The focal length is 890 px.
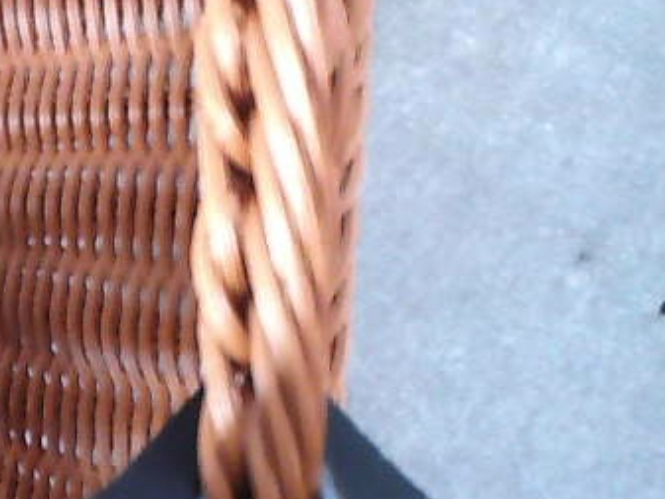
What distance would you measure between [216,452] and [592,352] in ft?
0.612

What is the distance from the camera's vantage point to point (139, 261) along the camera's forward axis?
19.2 centimetres

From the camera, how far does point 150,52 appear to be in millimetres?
198

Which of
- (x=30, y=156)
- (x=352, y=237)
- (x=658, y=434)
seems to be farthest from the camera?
(x=658, y=434)

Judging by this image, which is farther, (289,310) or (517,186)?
(517,186)

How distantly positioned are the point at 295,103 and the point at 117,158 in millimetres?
118

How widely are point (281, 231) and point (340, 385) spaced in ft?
0.224

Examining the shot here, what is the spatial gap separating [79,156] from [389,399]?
123 millimetres

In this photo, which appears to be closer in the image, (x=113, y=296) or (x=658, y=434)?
(x=113, y=296)

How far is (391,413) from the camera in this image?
27.4 cm

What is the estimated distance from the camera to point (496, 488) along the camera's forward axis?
26.5 cm

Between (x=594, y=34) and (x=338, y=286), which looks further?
(x=594, y=34)

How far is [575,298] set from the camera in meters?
0.260

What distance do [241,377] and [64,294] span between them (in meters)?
0.119

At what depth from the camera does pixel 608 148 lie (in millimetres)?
258

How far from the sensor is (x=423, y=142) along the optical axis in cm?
27.3

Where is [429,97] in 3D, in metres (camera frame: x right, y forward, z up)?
(0.029, 0.273, 0.046)

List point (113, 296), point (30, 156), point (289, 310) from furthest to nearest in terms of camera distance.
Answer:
1. point (30, 156)
2. point (113, 296)
3. point (289, 310)

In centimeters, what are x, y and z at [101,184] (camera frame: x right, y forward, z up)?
(-5.3, 20.1, 1.5)

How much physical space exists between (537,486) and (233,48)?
0.203 metres

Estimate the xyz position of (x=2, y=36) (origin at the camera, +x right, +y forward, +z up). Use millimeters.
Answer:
(-85, 223, 55)

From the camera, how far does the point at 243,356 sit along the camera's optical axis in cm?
9.2

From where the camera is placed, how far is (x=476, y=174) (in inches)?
10.57
